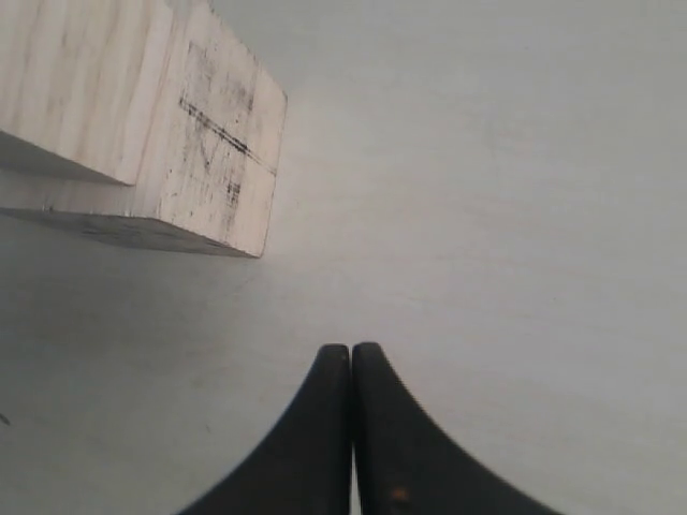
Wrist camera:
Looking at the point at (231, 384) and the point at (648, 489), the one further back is the point at (231, 384).
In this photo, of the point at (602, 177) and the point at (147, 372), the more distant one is the point at (147, 372).
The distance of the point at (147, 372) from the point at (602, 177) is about 21.2 centimeters.
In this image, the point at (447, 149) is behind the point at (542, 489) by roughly 3.7 centimeters.
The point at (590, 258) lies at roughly 20.0 centimeters from the camera.
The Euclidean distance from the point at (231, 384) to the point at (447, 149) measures 13.8 centimeters.
